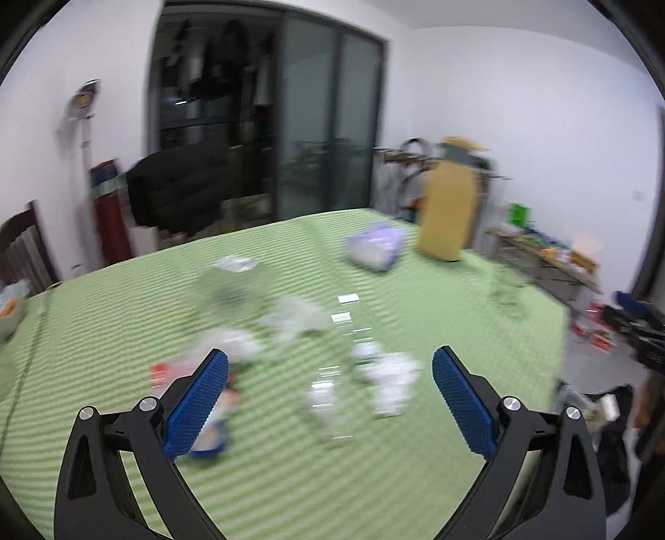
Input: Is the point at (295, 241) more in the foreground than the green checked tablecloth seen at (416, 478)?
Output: no
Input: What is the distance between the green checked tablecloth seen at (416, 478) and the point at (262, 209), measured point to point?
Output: Just about 307.1 cm.
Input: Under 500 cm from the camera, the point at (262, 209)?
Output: yes
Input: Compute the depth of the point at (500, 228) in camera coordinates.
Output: About 188.6 cm from the camera.
